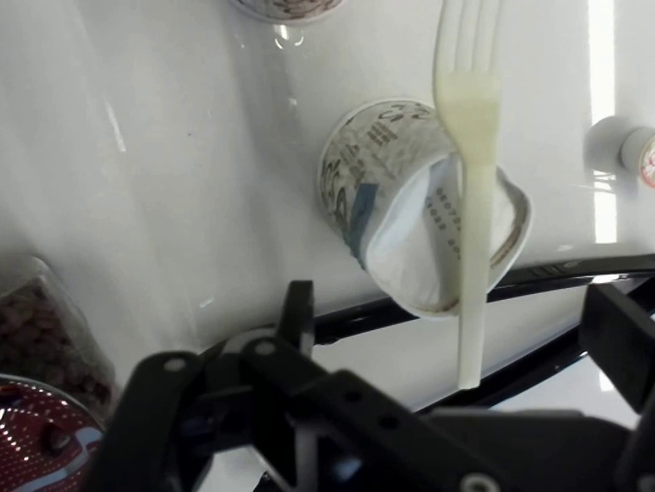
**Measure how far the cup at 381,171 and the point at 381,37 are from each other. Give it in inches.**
4.1

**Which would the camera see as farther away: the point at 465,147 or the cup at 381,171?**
cup at 381,171

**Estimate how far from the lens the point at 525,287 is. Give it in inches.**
11.1

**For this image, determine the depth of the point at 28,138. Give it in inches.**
10.6

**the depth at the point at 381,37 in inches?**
10.2

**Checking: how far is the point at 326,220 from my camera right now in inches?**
11.3

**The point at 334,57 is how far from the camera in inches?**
10.3

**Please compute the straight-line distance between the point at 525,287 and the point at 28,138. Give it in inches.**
11.0

